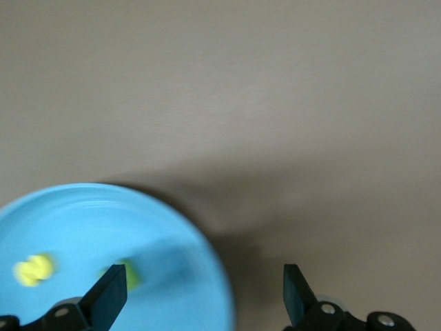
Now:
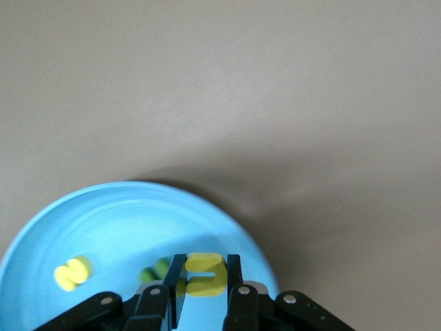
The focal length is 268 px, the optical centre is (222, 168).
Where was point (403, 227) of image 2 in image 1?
[349, 240]
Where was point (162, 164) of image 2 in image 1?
[131, 169]
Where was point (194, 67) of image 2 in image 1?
[167, 81]
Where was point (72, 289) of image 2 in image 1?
[31, 284]
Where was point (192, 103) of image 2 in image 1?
[163, 113]
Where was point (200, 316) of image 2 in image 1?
[158, 315]
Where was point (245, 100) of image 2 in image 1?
[212, 114]
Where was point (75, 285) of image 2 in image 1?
[35, 280]
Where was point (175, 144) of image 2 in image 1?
[144, 151]
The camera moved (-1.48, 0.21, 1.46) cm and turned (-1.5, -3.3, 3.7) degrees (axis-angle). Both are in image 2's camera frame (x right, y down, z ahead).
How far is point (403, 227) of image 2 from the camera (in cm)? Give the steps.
Same point in image 1: (349, 240)
Lens distortion: small
With the camera's turn undone = (349, 240) rotated by (1.5, 3.3, -3.7) degrees = (372, 226)
Shift in x = 372 − 403 = -31 px
Pixels from centre = 372 − 222 = 150 px
Depth = (focal length × move right − pixels from centre × move ahead) ÷ shift = (268 × (-1.48) − 150 × 1.46) ÷ (-31) = (-396.64 − 219) ÷ (-31) = -615.64 ÷ (-31) = 19.9 cm
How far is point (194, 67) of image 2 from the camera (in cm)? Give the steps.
Same point in image 1: (167, 81)
Lens distortion: small
With the camera's turn undone = (167, 81) rotated by (1.5, 3.3, -3.7) degrees = (177, 77)
Shift in x = 177 − 194 = -17 px
Pixels from centre = 177 − 222 = -45 px
Depth = (focal length × move right − pixels from centre × move ahead) ÷ shift = (268 × (-1.48) − (-45) × 1.46) ÷ (-17) = (-396.64 − (-65.7)) ÷ (-17) = -330.94 ÷ (-17) = 19.5 cm
